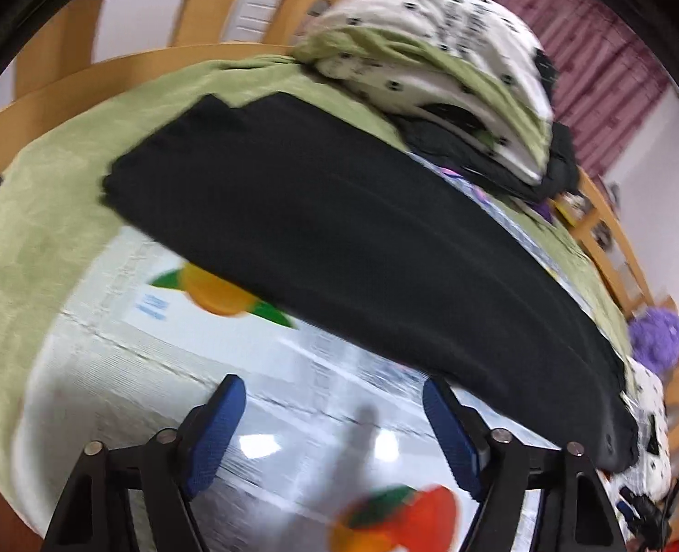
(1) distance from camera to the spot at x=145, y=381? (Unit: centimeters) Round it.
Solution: 10
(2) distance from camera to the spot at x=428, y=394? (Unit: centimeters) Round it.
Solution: 10
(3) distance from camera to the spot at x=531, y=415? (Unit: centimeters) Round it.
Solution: 19
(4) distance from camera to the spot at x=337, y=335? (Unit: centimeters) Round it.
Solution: 16
